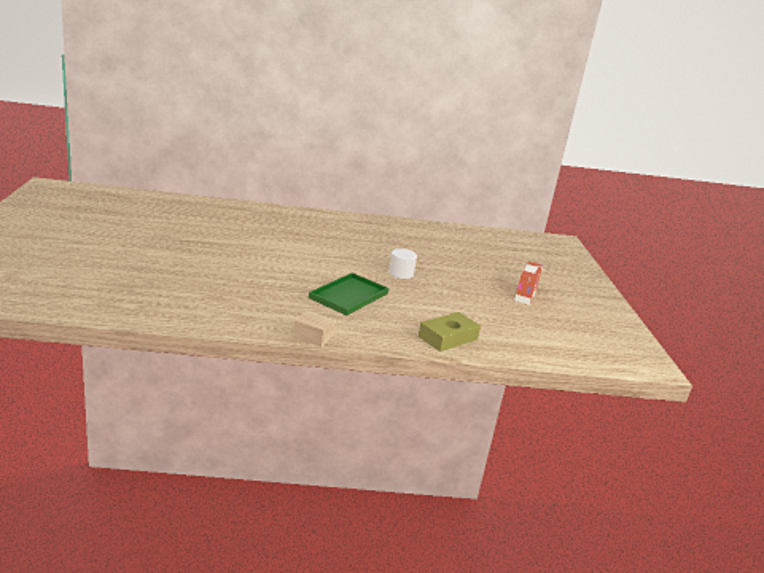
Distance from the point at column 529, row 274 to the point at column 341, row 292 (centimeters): 30.1
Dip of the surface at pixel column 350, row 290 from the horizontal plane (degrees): 0
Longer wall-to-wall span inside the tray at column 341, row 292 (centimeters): 10.3
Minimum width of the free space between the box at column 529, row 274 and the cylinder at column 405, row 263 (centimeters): 17.0
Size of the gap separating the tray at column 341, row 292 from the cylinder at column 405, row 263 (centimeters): 5.9
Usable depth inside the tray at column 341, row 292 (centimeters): 0.8
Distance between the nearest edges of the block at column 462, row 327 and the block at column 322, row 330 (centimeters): 12.2
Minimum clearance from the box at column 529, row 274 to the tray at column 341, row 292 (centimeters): 20.7
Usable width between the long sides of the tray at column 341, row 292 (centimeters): 6.8
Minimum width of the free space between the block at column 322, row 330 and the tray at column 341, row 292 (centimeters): 6.4
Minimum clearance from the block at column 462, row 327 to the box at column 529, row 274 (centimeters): 15.0
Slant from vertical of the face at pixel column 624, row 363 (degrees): 90
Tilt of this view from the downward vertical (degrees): 65
